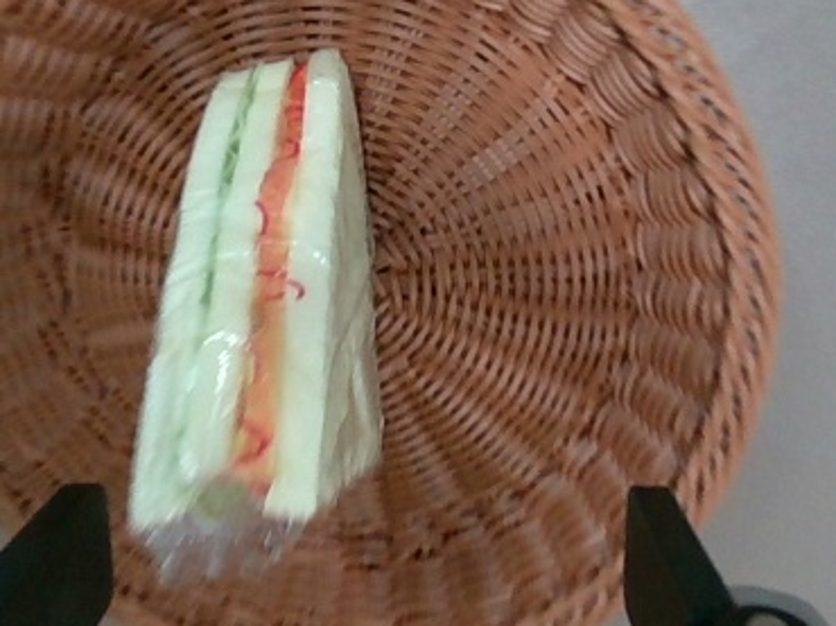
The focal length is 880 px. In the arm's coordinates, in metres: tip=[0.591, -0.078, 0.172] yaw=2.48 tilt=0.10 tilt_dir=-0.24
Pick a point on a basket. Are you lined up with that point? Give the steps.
Basket: pixel (491, 263)
Where the gripper would land: (443, 270)
Offset right in the image ≈ 0.018 m
Offset up in the image ≈ 0.004 m
Image right, in the arm's axes = (cos(yaw), sin(yaw)) = (cos(2.48), sin(2.48)) = (-0.789, 0.614)
Image up, in the arm's axes = (-sin(yaw), cos(yaw)) = (-0.614, -0.789)
Move = offset right × image right + offset up × image up = 0.018 × (-0.789, 0.614) + 0.004 × (-0.614, -0.789) = (-0.017, 0.008) m
Goal = tip + move = (0.591, -0.078) + (-0.017, 0.008) = (0.574, -0.070) m
Length of the move = √((-0.017)² + 0.008²) = 0.019 m
Lined up (within 0.02 m)? 0.019 < 0.02, so yes
